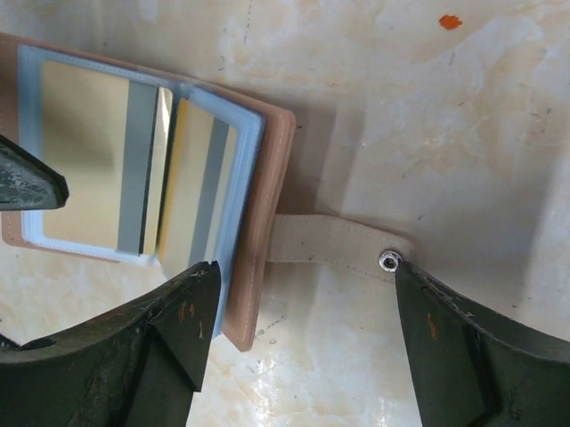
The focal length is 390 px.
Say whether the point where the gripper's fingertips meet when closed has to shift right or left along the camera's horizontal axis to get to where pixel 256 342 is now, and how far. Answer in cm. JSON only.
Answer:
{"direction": "left", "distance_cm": 2.2}

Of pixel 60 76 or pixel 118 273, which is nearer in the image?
pixel 60 76

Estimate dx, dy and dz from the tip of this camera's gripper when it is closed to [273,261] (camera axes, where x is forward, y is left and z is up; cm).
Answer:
(2.8, 1.2, 0.0)

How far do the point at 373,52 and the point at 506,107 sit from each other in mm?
51

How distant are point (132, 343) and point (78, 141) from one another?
123 mm

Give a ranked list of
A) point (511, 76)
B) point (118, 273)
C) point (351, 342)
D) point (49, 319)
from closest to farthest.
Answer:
point (511, 76)
point (351, 342)
point (118, 273)
point (49, 319)

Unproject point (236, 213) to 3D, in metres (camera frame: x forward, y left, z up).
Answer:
(0.148, 0.018, 0.000)

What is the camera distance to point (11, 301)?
31.5 centimetres

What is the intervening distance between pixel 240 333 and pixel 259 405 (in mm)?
65

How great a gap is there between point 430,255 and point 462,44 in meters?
0.076

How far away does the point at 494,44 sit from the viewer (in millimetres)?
121

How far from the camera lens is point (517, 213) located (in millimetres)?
126

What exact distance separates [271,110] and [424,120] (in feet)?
0.183

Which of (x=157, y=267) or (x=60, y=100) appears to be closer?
(x=60, y=100)

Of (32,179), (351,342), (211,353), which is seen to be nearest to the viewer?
(32,179)

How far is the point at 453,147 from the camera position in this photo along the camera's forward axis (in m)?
0.133

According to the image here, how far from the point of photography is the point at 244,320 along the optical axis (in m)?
0.162

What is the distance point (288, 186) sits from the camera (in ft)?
0.559

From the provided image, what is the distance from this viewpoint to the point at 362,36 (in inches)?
5.61

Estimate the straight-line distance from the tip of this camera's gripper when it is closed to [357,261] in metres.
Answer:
0.025

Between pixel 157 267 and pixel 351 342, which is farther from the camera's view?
pixel 157 267

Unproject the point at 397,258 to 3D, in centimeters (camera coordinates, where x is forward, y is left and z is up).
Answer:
(15.0, -4.5, -1.8)

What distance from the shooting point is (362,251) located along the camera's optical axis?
158 mm

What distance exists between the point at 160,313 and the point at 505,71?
12.8 cm

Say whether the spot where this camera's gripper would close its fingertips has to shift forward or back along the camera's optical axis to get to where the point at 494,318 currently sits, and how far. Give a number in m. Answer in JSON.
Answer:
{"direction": "back", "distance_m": 0.062}

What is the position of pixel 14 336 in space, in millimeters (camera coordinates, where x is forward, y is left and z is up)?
(322, 215, -99)

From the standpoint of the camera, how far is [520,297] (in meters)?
0.131
